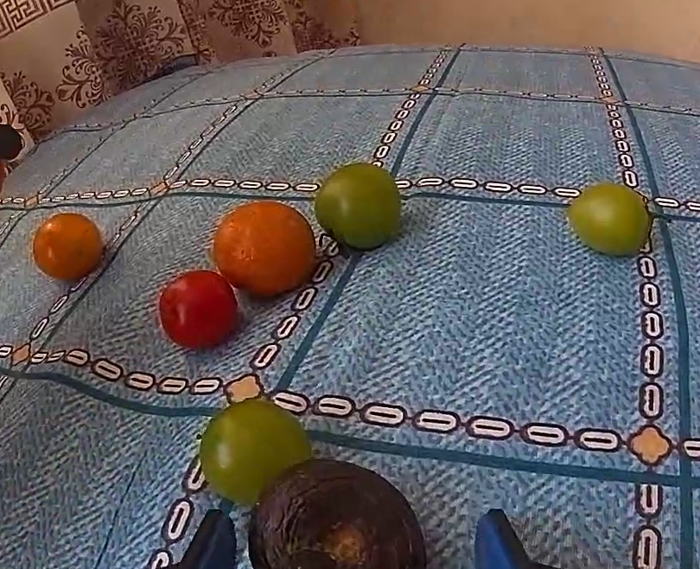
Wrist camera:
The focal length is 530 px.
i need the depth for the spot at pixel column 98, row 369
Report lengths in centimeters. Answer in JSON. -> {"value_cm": 19.2}
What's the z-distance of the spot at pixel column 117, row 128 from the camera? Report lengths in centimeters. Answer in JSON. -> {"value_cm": 42.0}
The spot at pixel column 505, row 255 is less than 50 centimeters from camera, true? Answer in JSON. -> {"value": true}
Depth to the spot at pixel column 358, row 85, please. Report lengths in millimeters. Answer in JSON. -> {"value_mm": 377}
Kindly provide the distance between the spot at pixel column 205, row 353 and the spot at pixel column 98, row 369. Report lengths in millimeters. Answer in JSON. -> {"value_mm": 46}
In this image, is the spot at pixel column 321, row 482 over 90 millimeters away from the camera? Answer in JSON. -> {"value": true}
